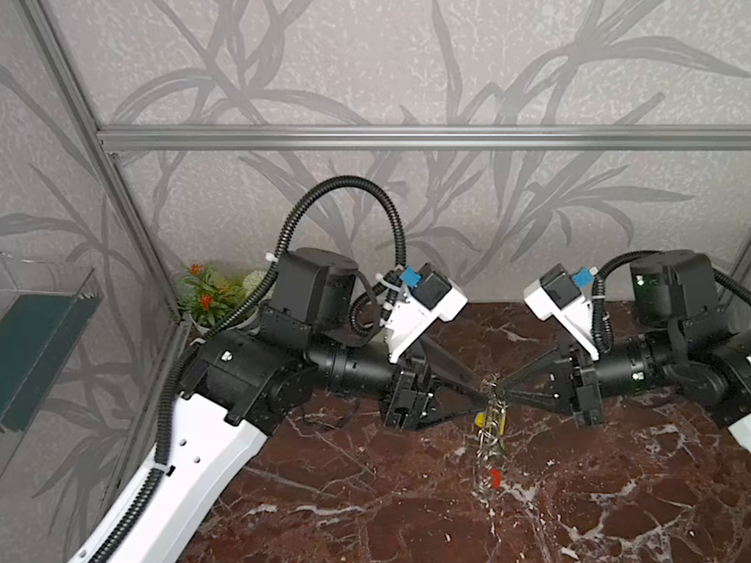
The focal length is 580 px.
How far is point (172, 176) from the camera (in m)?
1.032
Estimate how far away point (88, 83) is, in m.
0.895
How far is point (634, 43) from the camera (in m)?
0.868
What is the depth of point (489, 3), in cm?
82.9
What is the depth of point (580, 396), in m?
0.538
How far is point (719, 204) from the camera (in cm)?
109.3
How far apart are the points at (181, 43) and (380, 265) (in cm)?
52.1
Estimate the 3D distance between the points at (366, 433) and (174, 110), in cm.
62.7
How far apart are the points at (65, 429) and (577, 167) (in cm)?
96.4
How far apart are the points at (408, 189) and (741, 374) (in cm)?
73.6
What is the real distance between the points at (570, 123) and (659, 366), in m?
0.587
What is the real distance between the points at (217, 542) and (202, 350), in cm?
54.4
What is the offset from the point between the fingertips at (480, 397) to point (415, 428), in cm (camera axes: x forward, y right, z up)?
-4.7, -6.5, -2.6
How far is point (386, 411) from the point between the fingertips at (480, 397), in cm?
11.0
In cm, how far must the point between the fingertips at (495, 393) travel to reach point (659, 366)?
16.1
